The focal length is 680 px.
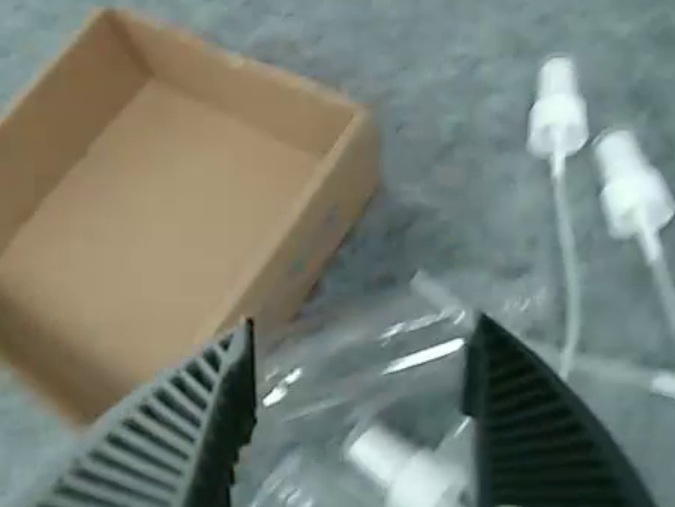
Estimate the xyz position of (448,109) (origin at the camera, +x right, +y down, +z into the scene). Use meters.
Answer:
(0.061, -0.080, 0.376)

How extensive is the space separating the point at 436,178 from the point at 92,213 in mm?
196

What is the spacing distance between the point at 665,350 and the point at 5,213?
0.344 metres

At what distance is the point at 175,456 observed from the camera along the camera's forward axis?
0.303 ft

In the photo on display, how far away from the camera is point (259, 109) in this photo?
14.17 inches

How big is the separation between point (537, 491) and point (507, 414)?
0.016 m

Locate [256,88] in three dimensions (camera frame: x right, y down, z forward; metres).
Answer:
(-0.041, -0.083, 0.339)

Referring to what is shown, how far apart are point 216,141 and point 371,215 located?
0.342 feet

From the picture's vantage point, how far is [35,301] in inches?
14.78

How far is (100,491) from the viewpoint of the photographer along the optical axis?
85mm

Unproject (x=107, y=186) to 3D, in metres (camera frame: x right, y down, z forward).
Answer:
(-0.134, -0.039, 0.393)

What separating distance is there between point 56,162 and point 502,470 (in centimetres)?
36.0

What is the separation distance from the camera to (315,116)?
1.078ft

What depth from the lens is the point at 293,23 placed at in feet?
1.412

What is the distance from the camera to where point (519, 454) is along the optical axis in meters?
0.093

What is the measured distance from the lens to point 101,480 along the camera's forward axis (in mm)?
87

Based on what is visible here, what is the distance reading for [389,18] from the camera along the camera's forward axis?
0.410 meters

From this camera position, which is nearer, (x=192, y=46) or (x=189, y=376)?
(x=189, y=376)

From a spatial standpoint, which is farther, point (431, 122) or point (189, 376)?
point (431, 122)
